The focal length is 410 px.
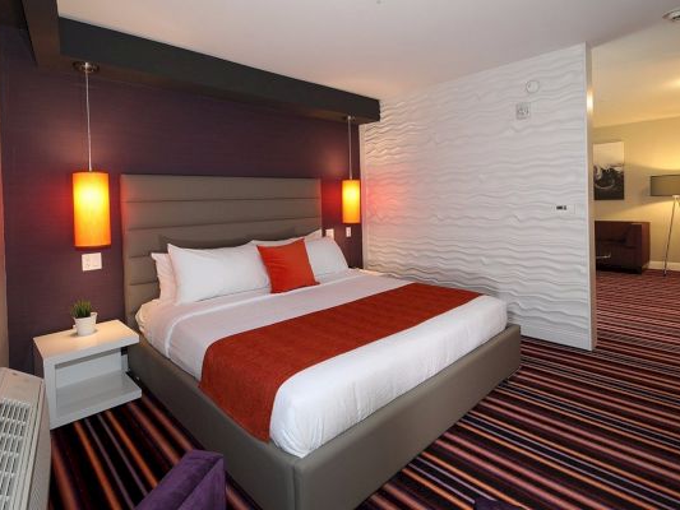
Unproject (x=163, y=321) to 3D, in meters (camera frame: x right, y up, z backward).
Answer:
(-1.12, -0.42, -2.60)

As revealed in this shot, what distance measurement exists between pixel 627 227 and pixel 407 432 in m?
6.26

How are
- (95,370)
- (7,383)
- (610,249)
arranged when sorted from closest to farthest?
(7,383)
(95,370)
(610,249)

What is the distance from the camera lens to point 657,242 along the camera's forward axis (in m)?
6.95

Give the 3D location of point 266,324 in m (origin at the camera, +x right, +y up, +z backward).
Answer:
(-0.44, -0.41, -2.42)

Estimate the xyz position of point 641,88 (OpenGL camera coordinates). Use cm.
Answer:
(348, 192, -487)

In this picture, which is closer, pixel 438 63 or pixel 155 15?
pixel 155 15

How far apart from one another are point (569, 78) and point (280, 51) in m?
2.27

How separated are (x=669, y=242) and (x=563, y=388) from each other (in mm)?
5614

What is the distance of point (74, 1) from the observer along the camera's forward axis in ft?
7.65

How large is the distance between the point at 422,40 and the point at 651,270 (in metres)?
6.16

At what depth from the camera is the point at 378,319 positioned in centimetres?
250

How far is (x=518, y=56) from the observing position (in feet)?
11.4

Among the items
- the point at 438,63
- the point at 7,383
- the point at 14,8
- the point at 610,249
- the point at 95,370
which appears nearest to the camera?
the point at 7,383

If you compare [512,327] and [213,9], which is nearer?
[213,9]

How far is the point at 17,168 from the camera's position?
2.61 metres

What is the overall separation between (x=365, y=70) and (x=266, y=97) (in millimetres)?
913

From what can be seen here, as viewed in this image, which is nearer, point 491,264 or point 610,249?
point 491,264

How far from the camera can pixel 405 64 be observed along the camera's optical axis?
11.6ft

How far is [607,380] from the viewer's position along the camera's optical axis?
2.92m

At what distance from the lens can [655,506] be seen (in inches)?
69.0

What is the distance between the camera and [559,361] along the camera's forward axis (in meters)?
3.25

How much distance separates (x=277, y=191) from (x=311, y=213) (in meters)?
0.50
